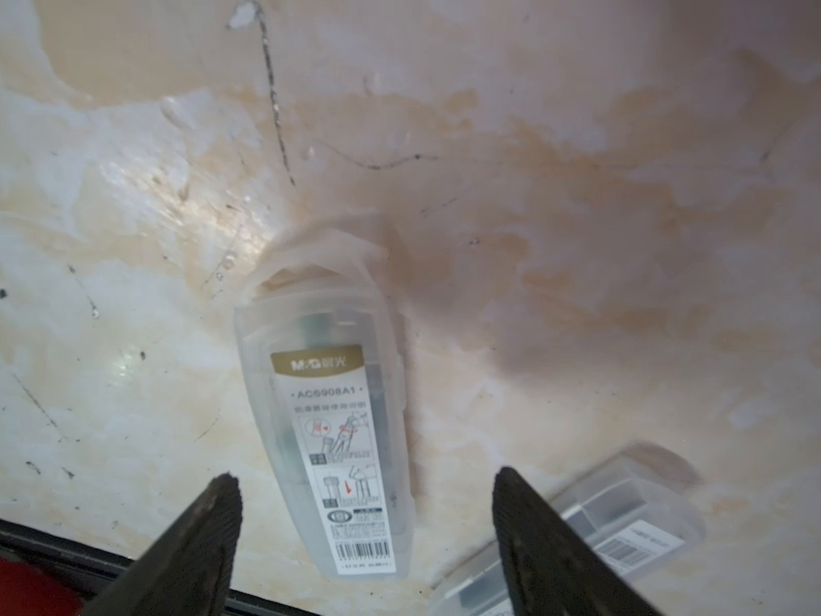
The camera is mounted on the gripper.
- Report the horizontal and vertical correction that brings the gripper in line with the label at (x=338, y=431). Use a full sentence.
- To point right at the label at (x=338, y=431), I need to shift 9 mm to the left and 9 mm up.
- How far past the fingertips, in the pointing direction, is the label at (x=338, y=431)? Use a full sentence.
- The along-axis distance from the fingertips to the label at (x=338, y=431) works out to 13 mm.
